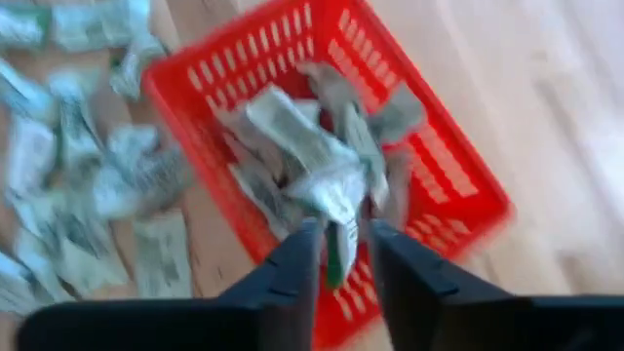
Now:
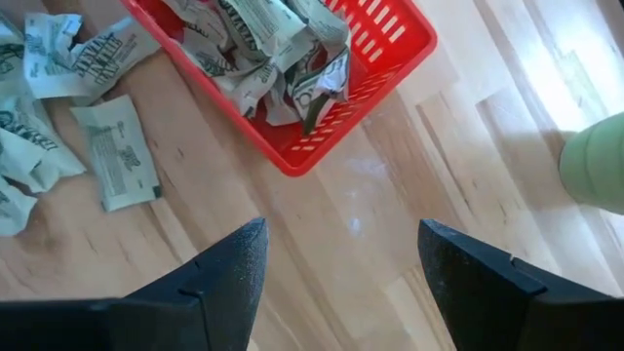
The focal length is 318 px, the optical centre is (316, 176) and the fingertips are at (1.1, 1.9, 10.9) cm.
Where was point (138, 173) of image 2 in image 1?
[174, 288]
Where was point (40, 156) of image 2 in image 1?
[92, 262]
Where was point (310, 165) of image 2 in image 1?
[346, 342]
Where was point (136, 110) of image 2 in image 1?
[185, 227]
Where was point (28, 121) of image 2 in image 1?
[91, 227]
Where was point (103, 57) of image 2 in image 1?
[166, 174]
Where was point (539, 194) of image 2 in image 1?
out of view
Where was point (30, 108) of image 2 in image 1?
[95, 218]
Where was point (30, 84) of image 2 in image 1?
[98, 197]
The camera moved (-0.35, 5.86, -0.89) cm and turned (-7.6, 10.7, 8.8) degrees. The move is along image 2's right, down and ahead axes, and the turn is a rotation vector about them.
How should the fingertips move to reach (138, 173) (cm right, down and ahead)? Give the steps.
Match in image 1: (174, 288)
Lens distortion: small
Corrected for the turn = (174, 288) rotated by (7.6, -10.7, -8.8) degrees = (122, 277)
Disparity in y = 277 − 173 = 104 px
Pixels from centre = 277 − 176 = 101 px
Depth = (focal length × move down − pixels from centre × move ahead) ÷ disparity = (318 × 5.86 − 101 × (-0.89)) ÷ 104 = (1863.48 − (-89.89)) ÷ 104 = 1953.37 ÷ 104 = 18.8 cm
Right of the camera ≈ -10.7 cm
Down from the camera ≈ -0.2 cm
From the fingertips = (right, down, depth) − fingertips = (-10.7, -0.2, 18.8) − (1.1, 1.9, 10.9) = (-11.8, -2.1, 7.9) cm
Between the fingers? no
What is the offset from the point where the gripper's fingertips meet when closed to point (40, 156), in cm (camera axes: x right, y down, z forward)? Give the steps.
Match in image 1: (92, 262)
Lens distortion: small
Corrected for the turn = (92, 262) rotated by (7.6, -10.7, -8.8) degrees = (16, 270)
Disparity in y = 270 − 156 = 114 px
Pixels from centre = 270 − 176 = 94 px
Depth = (focal length × move down − pixels from centre × move ahead) ÷ disparity = (318 × 5.86 − 94 × (-0.89)) ÷ 114 = (1863.48 − (-83.66)) ÷ 114 = 1947.14 ÷ 114 = 17.1 cm
Right of the camera ≈ -15.1 cm
Down from the camera ≈ -1.1 cm
From the fingertips = (right, down, depth) − fingertips = (-15.1, -1.1, 17.1) − (1.1, 1.9, 10.9) = (-16.2, -3.0, 6.2) cm
Between the fingers? no
